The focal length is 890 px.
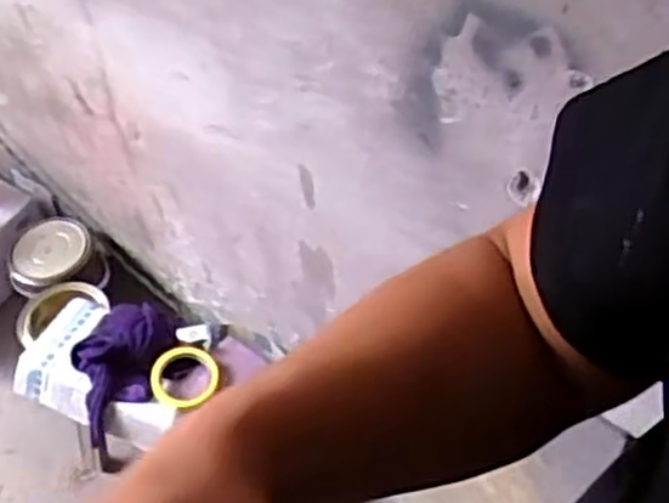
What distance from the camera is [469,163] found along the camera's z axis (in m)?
0.955

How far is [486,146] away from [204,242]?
0.714 meters

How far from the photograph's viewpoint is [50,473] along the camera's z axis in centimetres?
157.7

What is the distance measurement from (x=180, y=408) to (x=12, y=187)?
81.2 centimetres

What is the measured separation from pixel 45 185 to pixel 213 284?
0.452 meters

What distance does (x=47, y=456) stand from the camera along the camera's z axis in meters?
1.613

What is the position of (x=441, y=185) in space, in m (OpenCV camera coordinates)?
(0.120, -0.075, 1.010)

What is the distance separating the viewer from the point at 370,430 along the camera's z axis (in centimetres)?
36.2

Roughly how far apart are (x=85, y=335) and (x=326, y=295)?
398 millimetres

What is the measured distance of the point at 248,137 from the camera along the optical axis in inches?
47.95

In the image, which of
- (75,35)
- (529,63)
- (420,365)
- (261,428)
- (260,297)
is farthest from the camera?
(260,297)

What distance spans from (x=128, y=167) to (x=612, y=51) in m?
0.954

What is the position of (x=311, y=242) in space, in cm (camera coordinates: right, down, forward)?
(-3.4, -1.3, 129.8)

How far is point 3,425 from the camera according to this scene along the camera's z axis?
1655mm

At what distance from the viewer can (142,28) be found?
1192 millimetres

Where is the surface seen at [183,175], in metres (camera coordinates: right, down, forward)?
(-0.238, -0.120, 1.407)

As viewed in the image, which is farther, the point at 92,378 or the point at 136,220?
the point at 136,220

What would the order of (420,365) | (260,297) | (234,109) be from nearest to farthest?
(420,365)
(234,109)
(260,297)

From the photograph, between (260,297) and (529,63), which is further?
(260,297)

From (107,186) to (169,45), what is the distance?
523mm

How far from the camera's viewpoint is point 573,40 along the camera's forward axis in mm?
775

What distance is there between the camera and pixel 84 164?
1.634m

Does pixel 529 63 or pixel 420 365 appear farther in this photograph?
pixel 529 63
